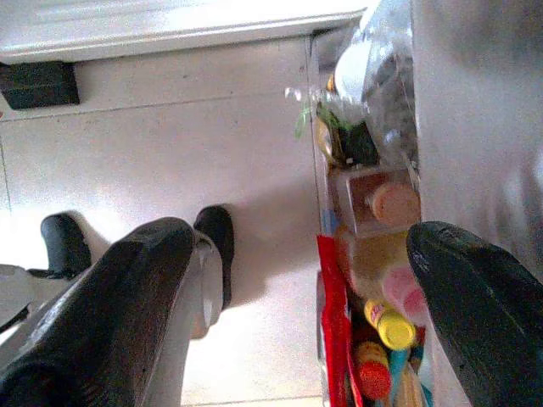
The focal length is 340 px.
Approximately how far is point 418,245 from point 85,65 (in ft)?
2.22

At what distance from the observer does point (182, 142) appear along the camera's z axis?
62.3 centimetres

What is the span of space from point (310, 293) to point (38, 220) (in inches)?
21.14

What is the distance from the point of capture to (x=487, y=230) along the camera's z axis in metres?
0.10

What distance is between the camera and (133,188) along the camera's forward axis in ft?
2.08

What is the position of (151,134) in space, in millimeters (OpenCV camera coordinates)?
(-217, -117, 618)

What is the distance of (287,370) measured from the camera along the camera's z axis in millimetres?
680

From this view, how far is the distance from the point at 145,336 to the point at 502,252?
76 millimetres

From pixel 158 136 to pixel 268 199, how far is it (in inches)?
9.04

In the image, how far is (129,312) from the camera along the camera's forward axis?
2.43 inches

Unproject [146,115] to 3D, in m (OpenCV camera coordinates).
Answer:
(-0.222, -0.148, 0.607)

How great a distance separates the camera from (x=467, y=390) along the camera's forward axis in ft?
0.24

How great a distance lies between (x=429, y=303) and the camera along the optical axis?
3.51 inches

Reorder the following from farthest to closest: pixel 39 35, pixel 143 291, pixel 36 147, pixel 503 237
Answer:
pixel 36 147
pixel 39 35
pixel 503 237
pixel 143 291

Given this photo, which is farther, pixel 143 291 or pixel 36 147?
pixel 36 147

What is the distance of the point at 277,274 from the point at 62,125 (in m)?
0.48

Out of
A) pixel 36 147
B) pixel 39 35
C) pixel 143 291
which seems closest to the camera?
pixel 143 291

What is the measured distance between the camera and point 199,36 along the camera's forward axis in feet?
1.87

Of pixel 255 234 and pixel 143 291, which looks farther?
pixel 255 234

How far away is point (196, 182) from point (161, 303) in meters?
0.57

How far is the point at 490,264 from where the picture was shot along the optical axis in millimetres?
70

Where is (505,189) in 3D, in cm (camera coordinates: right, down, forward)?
(6.6, -0.3, 9.7)

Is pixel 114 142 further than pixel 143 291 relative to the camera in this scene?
Yes
